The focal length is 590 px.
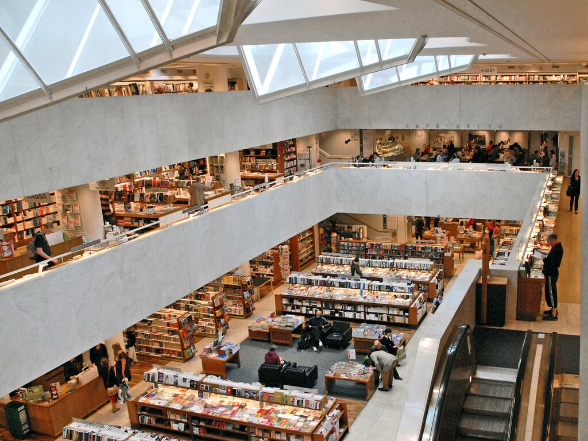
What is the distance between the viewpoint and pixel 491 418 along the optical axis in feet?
22.4

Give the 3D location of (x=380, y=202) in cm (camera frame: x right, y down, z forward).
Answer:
(286, -58, 1948)

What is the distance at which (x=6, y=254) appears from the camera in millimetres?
10781

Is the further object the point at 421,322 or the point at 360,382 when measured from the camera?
the point at 421,322

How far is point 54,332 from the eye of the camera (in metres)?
9.53

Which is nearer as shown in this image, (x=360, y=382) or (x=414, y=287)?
(x=360, y=382)

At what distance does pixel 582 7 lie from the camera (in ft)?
12.6

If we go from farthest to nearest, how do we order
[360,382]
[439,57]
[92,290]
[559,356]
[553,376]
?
1. [439,57]
2. [360,382]
3. [92,290]
4. [559,356]
5. [553,376]

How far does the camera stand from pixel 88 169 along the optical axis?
10695 mm

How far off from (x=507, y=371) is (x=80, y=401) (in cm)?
889

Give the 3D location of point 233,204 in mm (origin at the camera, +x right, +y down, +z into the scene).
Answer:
(-1439, -393, 14117)

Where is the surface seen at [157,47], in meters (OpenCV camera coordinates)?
(-1.72, -2.17, 7.39)

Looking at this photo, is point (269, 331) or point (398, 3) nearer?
point (398, 3)

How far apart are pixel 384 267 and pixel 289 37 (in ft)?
37.1

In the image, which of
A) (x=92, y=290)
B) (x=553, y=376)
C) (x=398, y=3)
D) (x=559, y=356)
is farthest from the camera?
(x=92, y=290)

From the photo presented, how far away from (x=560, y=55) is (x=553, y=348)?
22.8 feet

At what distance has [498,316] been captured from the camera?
898cm

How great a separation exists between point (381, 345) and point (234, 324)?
16.6ft

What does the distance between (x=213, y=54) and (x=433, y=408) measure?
8.73m

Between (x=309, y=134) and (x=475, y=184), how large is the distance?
18.2ft

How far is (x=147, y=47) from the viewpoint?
7.40 metres

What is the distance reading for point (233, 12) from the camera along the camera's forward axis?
603 cm

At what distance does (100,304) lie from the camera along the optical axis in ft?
34.1
